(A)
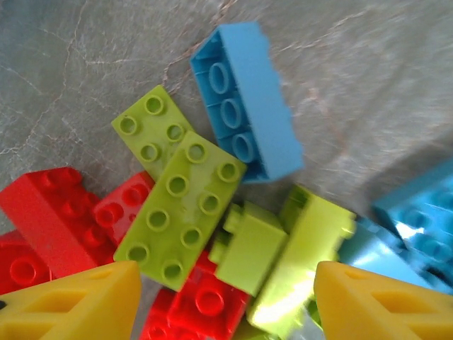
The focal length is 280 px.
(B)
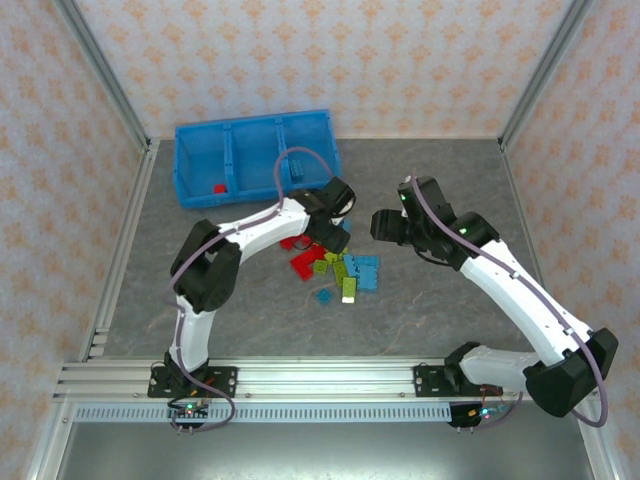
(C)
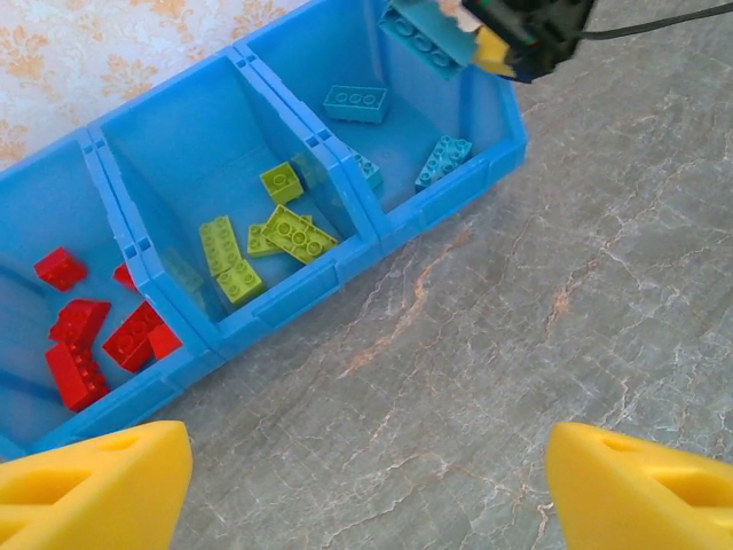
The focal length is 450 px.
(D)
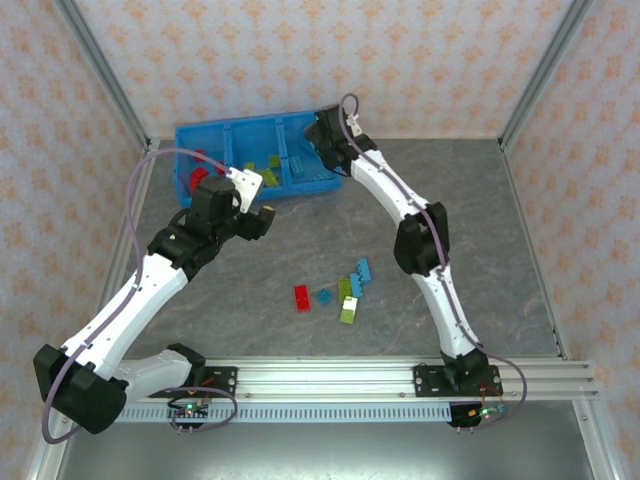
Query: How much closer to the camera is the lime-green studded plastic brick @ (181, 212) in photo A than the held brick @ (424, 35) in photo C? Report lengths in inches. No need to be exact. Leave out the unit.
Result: 7
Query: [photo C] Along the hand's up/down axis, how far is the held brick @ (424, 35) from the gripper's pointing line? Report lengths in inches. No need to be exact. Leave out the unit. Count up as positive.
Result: +3
